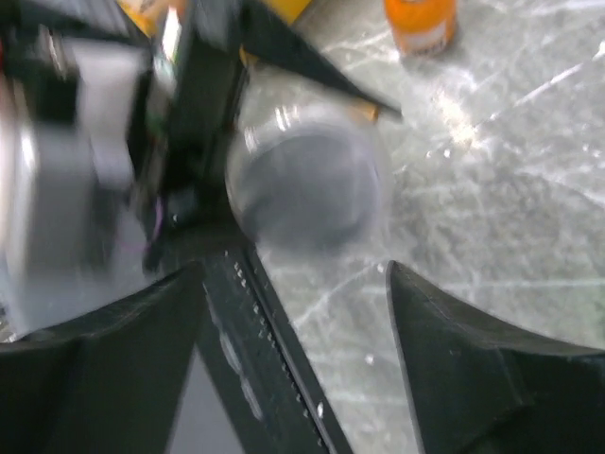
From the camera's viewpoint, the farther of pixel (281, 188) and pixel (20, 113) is pixel (281, 188).
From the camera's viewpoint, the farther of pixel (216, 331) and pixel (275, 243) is pixel (216, 331).
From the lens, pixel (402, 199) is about 40.7cm away.
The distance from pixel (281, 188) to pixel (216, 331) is 42.0cm.
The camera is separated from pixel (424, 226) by 39.8cm.
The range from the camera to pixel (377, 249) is 41.9cm.
